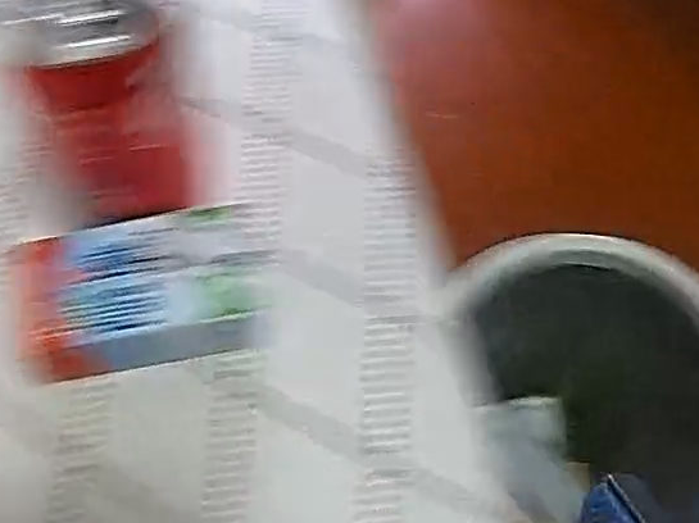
the small printed box at column 172, row 283 width, estimated: 2.2 inches.
true length of the small printed box at column 172, row 283: 3.6 inches.
larger camera distance the small printed box at column 172, row 283 or the red can at column 94, row 41: The small printed box.
